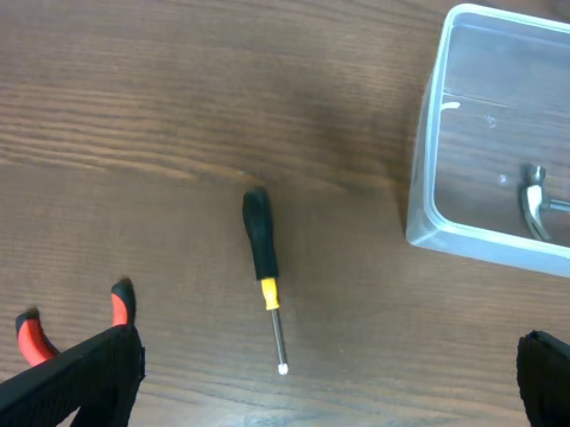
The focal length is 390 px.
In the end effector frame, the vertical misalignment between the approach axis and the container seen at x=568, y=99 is 1.0 centimeters up.
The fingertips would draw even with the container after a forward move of 31.0 centimeters.
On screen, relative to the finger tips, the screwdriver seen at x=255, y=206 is higher.
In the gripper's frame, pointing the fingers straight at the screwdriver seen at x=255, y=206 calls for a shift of 6.3 centimeters to the left and 6.5 centimeters down.
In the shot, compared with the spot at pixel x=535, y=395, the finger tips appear higher.
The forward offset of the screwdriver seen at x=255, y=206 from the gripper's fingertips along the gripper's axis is 22.3 centimeters.
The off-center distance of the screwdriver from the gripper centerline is 6.3 centimeters to the left.
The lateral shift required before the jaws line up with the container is 22.8 centimeters to the right.
